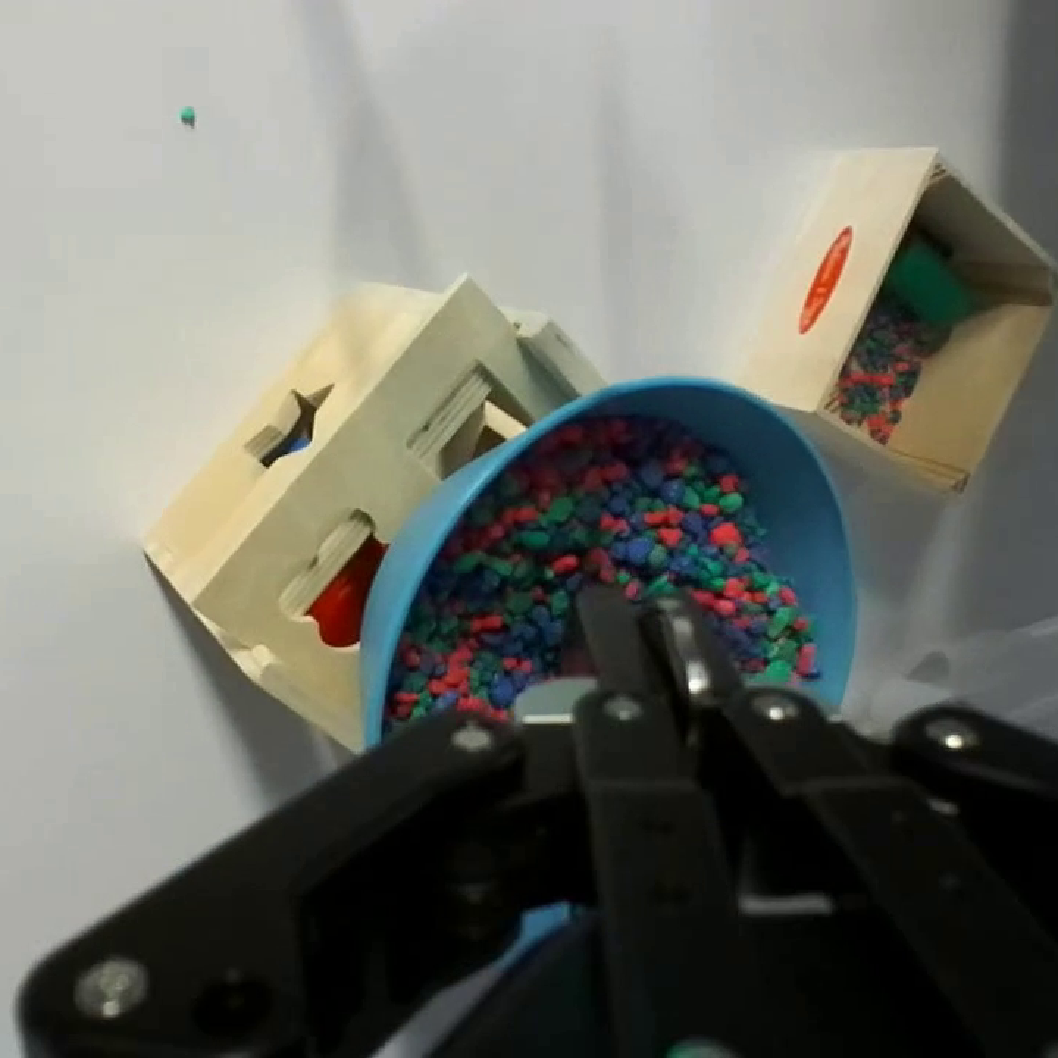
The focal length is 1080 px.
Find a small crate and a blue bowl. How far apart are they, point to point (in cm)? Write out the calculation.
Small crate: at (426, 376), depth ≈ 32.3 cm
Blue bowl: at (792, 504), depth ≈ 33.8 cm
Gap across the image ≈ 12.0 cm
Depth gap = 33.8 - 32.3 = 1.5 cm
Distance = √(gap across the image² + depth gap²) = √(12.0² + 1.5²) = 12.1 cm
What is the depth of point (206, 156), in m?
0.396
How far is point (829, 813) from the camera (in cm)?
10.0
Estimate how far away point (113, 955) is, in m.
0.088
